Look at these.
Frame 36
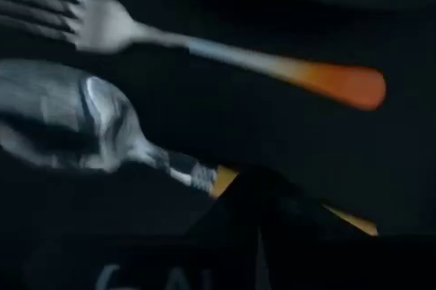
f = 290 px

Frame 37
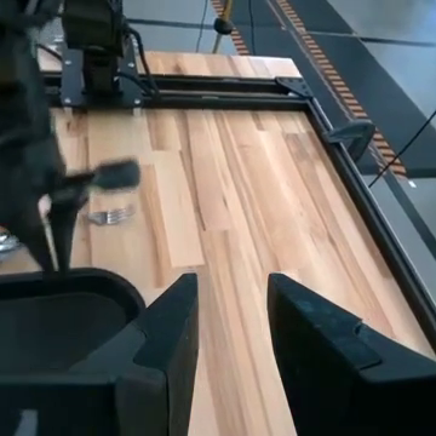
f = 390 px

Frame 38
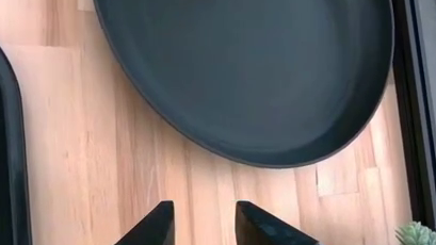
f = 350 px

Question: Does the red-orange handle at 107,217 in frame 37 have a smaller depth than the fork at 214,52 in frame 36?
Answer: no

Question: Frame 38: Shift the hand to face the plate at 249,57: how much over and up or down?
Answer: right: 4.6 cm; up: 3.2 cm

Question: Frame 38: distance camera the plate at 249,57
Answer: 27.4 cm

